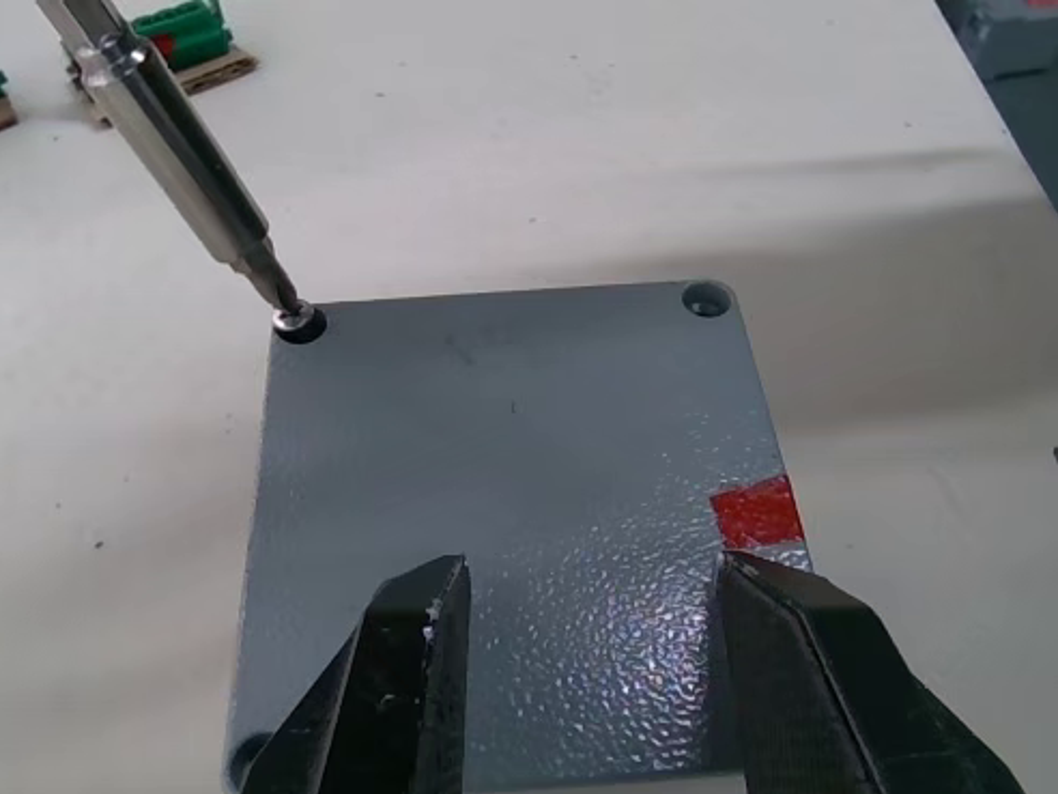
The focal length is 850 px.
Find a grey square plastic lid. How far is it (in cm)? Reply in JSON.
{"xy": [547, 435], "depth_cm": 11.6}
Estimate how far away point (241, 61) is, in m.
0.255
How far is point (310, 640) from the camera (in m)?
0.099
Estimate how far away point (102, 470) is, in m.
0.182
